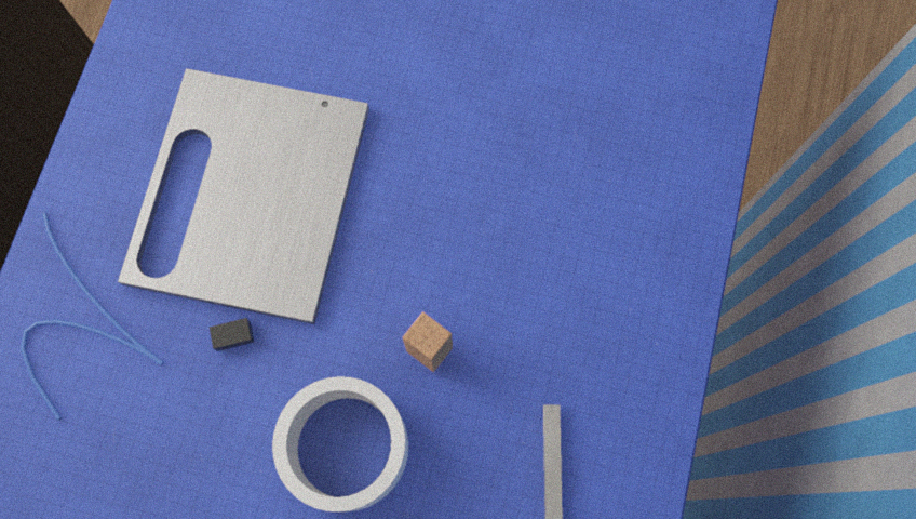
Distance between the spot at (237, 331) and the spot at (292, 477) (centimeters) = 13.0
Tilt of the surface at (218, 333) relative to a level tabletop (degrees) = 0
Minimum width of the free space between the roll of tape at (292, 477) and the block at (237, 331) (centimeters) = 6.4
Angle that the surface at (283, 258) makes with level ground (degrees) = 0
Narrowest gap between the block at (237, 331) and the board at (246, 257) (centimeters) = 0.7
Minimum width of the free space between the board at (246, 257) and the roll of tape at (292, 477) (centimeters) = 5.3
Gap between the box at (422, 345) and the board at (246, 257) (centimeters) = 7.7
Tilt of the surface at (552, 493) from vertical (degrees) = 90
